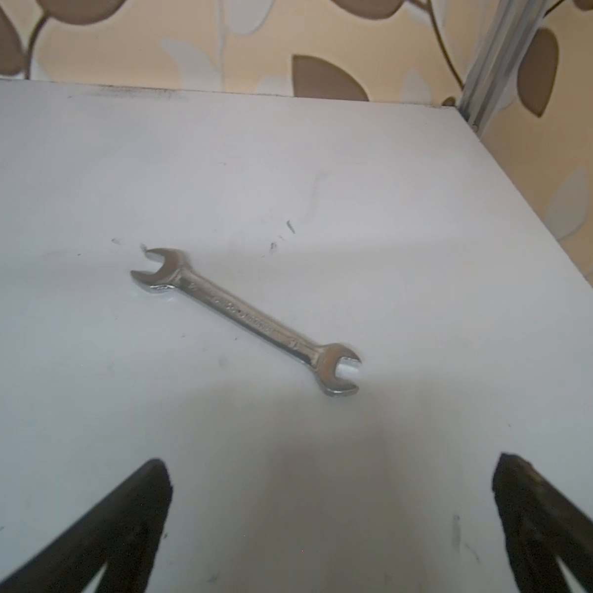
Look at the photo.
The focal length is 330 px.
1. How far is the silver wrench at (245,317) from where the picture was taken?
approx. 18.9 centimeters
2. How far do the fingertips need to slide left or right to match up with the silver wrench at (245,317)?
left: 4.5 centimeters
